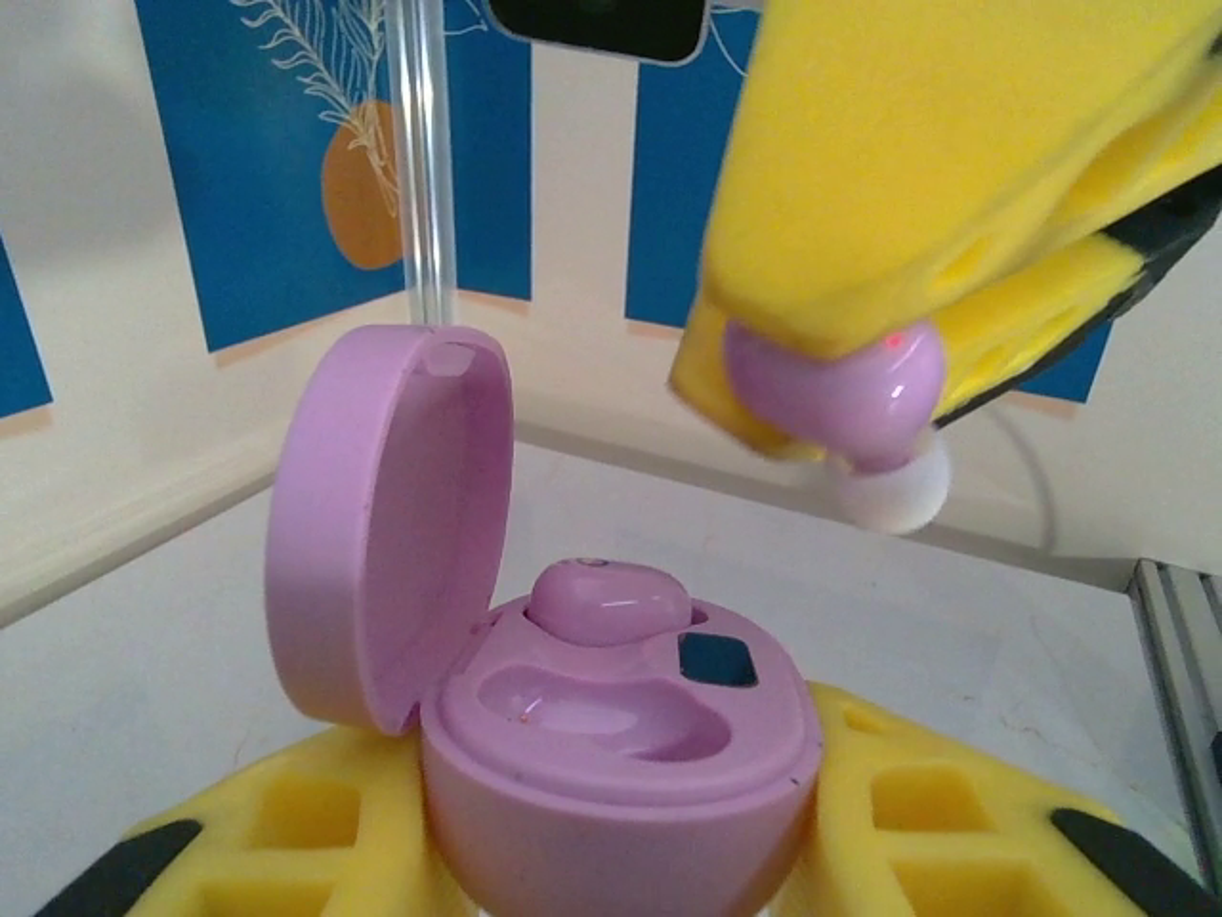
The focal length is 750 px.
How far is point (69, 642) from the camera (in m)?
0.487
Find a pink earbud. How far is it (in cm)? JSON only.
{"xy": [592, 602], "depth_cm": 8.8}
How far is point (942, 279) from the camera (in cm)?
6.0
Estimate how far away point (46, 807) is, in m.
0.379
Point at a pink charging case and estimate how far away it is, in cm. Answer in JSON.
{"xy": [659, 801], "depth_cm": 5.7}
